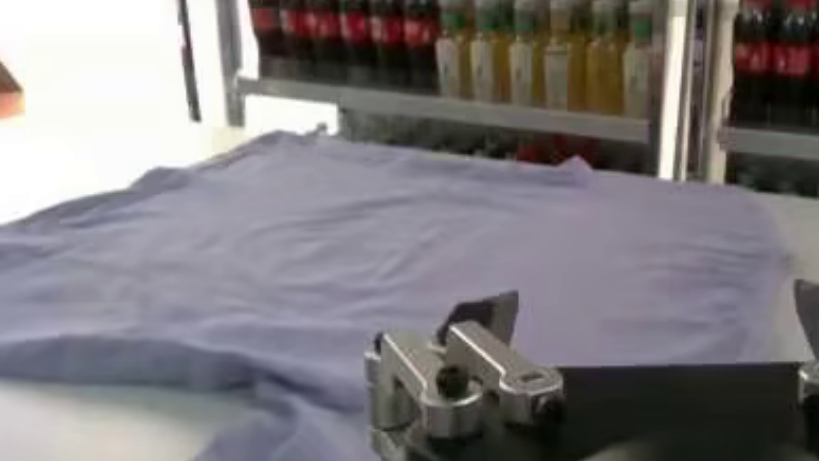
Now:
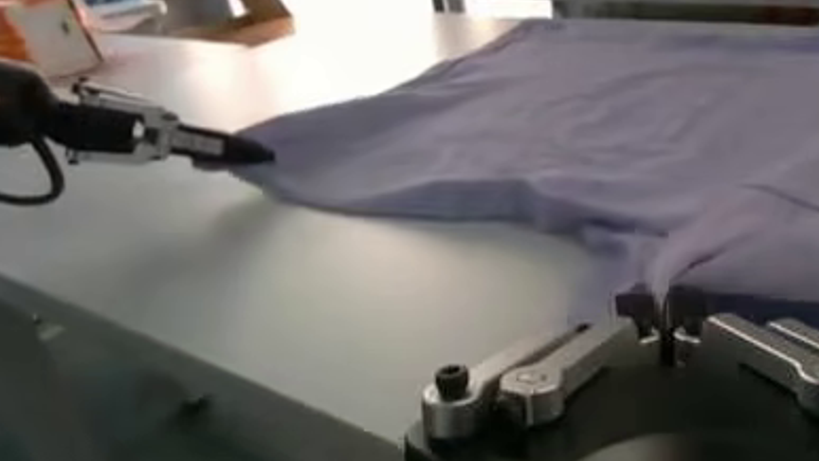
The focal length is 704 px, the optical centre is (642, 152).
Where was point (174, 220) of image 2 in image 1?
out of view
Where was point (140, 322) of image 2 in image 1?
out of view
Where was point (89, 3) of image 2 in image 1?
out of view
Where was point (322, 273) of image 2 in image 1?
out of view
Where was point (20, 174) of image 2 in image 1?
out of view
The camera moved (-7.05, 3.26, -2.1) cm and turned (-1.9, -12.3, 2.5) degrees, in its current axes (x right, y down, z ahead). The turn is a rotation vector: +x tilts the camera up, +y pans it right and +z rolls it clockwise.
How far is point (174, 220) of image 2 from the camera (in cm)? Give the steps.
Match in image 1: out of view, so can't triangulate
Estimated depth ≈ 46.3 cm
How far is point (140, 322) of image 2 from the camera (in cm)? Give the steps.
Match in image 1: out of view, so can't triangulate
Estimated depth ≈ 35.7 cm
